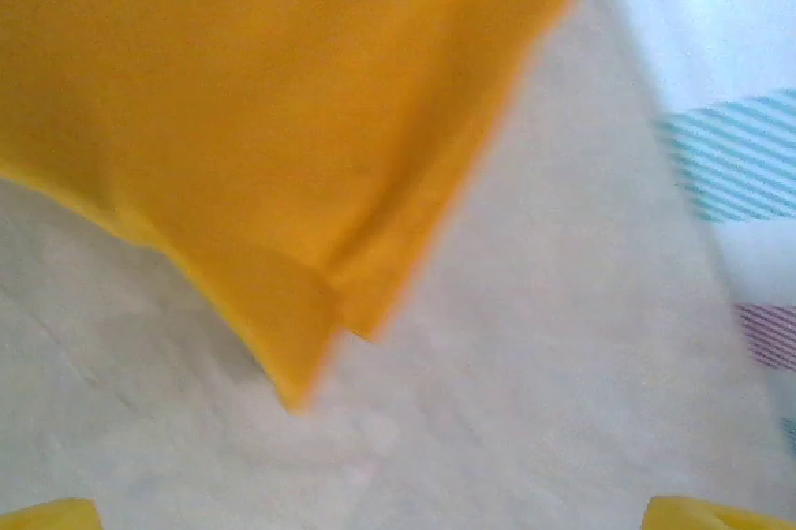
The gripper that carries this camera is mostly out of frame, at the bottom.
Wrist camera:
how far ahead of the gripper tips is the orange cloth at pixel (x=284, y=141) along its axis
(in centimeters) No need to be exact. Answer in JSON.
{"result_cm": 9}
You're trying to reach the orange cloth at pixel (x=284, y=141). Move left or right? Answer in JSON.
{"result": "left"}
